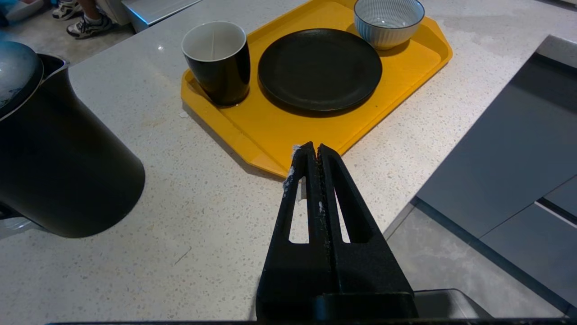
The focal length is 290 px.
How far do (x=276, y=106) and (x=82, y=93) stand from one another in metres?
0.337

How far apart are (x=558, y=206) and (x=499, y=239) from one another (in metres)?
0.276

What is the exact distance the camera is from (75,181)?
30.1 centimetres

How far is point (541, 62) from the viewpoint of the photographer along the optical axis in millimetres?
586

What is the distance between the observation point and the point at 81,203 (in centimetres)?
32.0

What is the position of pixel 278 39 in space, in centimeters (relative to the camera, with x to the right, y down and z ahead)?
(-1.8, -22.6, 52.7)

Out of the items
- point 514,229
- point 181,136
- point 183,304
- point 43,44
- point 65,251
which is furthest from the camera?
point 43,44

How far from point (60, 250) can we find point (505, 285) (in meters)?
1.313

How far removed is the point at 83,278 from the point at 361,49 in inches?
20.40

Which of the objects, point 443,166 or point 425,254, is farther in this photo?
point 425,254

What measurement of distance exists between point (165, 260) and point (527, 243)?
1.071m

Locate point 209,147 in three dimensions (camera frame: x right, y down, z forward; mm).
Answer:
(-115, -26, 429)

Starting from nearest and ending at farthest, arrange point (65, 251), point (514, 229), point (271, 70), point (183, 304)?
point (183, 304), point (65, 251), point (271, 70), point (514, 229)

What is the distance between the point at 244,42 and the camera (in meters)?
0.394

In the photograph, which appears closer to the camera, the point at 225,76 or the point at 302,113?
the point at 225,76

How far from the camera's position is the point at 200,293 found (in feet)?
1.058

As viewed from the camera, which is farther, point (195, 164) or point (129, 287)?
point (195, 164)

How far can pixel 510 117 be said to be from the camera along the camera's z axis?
706mm

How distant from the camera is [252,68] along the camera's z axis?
51.3cm

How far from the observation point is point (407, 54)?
0.519 meters

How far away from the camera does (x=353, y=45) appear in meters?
0.514

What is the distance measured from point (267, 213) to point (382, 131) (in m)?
0.206

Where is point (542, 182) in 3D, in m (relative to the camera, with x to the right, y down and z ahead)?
(0.656, 0.045, 0.752)
